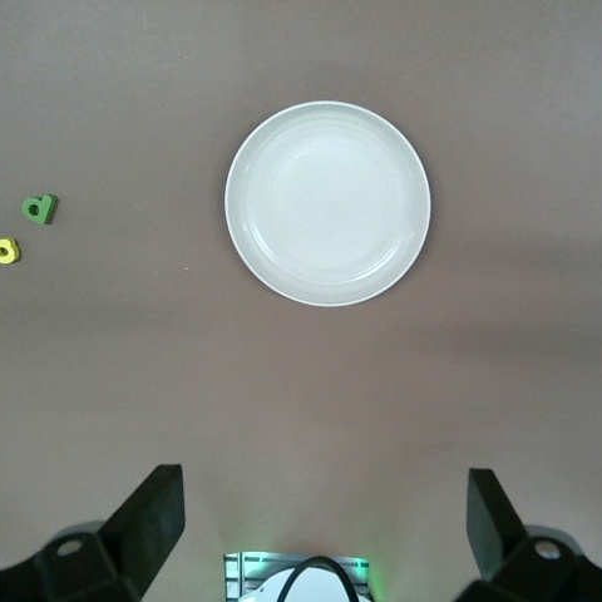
Query: Looking at the picture, what's the actual width of the round cream-beige plate, in inches? Reply in plain English.
Result: Width-wise, the round cream-beige plate comes in at 7.8 in.
